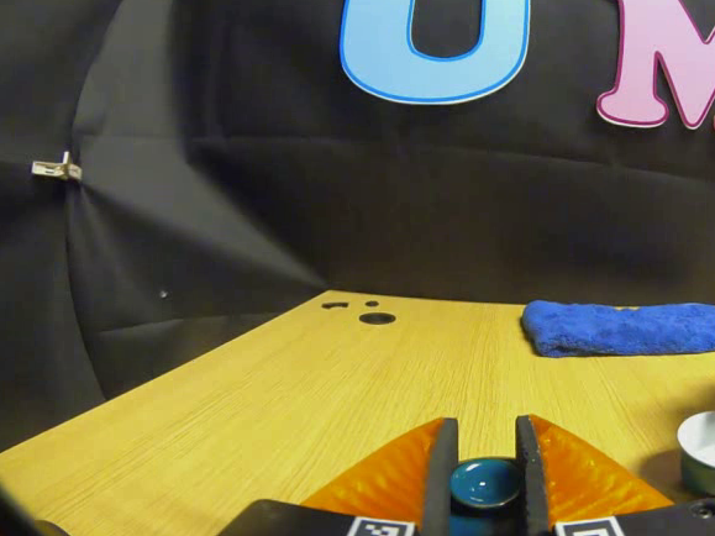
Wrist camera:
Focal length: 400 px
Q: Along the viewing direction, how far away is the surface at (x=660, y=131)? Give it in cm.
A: roughly 44.0 centimeters
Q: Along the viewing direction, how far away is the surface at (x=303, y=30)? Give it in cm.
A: roughly 54.0 centimeters
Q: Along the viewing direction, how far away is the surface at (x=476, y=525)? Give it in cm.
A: roughly 8.5 centimeters
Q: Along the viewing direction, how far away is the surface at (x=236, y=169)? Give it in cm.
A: roughly 66.1 centimeters
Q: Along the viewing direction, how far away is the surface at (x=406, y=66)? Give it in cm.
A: roughly 52.0 centimeters
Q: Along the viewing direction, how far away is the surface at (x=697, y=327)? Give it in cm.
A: roughly 39.1 centimeters
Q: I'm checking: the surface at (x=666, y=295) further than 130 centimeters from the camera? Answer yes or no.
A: no
